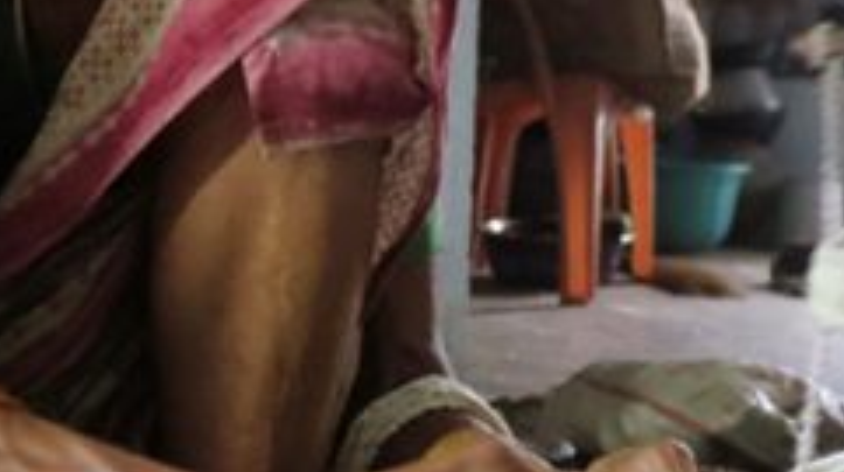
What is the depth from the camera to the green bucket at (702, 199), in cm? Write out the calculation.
Opposite edges: (702, 157), (702, 254)
Actual size parallel to the image plane ≈ 27.0 cm
Size in pixels = 254 - 157 = 97 px
Focal length ≈ 1540 px
Distance = focal length × actual size / size in pixels = 1540 × 27.0 / 97 = 428.7 cm
